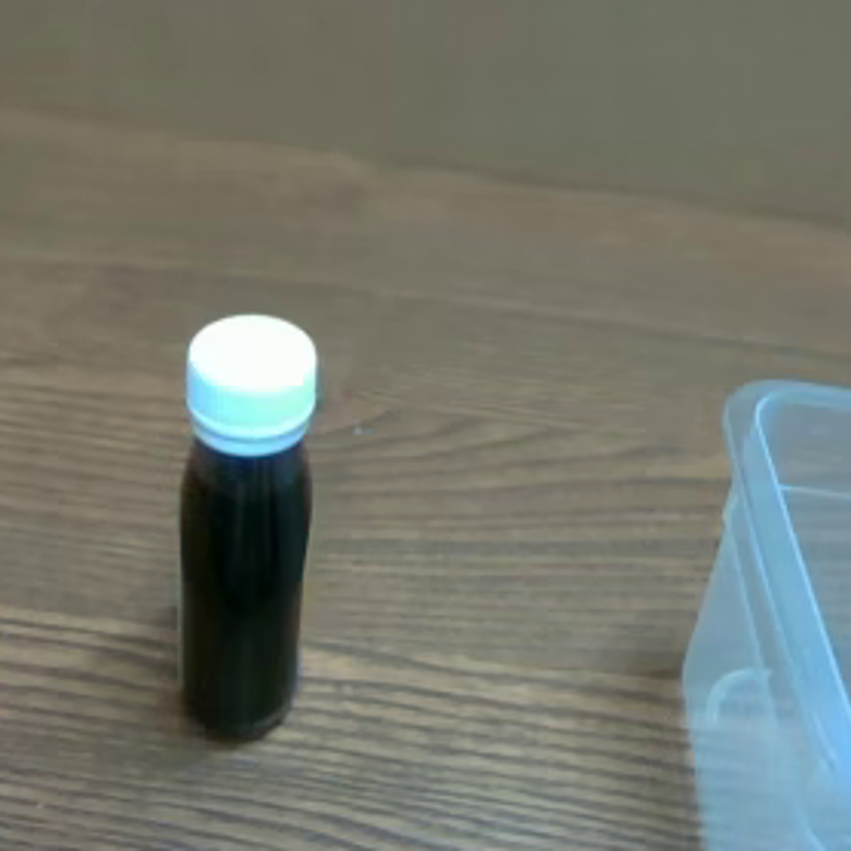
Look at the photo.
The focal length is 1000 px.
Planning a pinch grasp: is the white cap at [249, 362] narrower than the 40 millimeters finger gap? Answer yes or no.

yes

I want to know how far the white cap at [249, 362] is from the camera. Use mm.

226 millimeters

